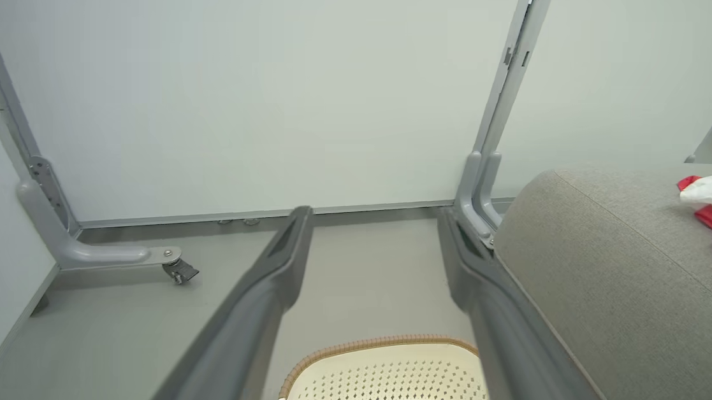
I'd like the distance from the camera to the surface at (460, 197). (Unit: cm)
Roughly 88.3 centimetres.

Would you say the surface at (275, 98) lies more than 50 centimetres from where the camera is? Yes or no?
Yes.

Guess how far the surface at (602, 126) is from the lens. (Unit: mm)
Roughly 890 millimetres.

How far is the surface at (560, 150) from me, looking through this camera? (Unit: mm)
Roughly 900 millimetres.

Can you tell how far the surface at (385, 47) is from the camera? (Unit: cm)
Roughly 63.2 centimetres.

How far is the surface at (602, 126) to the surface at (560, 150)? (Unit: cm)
Roughly 14.5 centimetres.

